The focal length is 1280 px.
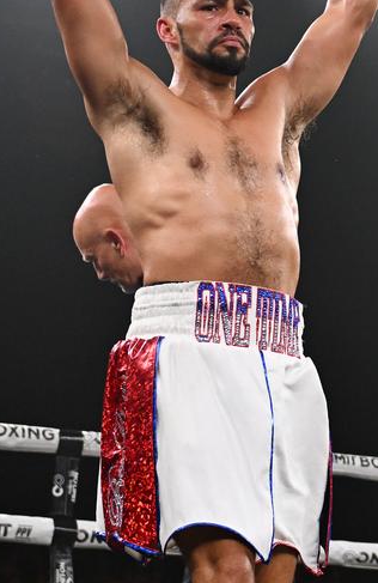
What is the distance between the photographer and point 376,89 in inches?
259

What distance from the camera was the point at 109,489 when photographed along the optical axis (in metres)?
2.30

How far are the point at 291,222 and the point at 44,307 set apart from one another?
4.26 m

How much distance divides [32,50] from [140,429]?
13.6ft

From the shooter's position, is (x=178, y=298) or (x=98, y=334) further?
(x=98, y=334)

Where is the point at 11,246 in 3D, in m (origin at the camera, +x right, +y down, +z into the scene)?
(-0.88, -0.23, 6.32)

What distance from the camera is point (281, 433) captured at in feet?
7.21

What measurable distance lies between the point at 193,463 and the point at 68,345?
4.62 m

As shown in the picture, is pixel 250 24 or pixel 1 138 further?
pixel 1 138

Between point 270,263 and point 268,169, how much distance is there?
203 millimetres

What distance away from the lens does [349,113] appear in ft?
21.5

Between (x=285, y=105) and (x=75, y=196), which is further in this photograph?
(x=75, y=196)

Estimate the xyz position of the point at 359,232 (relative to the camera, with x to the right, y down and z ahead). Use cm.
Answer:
(88, -30, 671)

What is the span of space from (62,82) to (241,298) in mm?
4161

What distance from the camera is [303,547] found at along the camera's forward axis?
2250 millimetres

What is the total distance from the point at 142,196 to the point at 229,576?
70 cm

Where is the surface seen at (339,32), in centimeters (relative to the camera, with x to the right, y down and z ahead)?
(31, -53, 267)

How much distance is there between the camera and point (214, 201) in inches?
90.4

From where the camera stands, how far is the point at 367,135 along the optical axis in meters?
6.62

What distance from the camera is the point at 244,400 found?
2152mm

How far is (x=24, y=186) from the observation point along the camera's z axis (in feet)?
20.6

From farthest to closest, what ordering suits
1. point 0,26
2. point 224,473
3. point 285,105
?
point 0,26 → point 285,105 → point 224,473

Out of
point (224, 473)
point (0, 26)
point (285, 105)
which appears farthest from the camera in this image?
point (0, 26)
